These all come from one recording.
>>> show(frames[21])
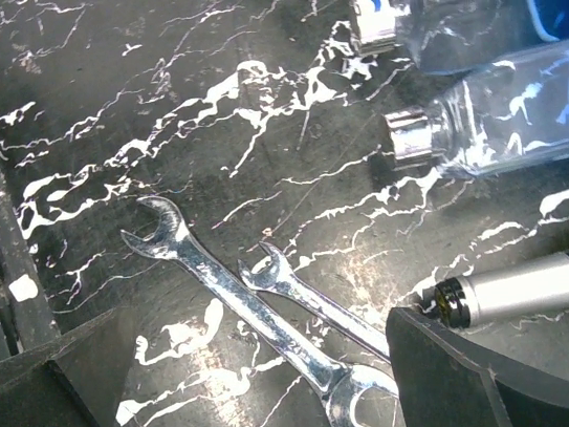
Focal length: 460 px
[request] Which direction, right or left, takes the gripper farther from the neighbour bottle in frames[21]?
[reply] left
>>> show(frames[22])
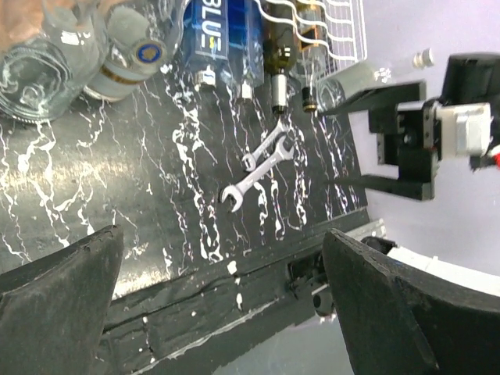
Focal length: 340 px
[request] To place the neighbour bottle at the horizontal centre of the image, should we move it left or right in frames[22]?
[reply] right
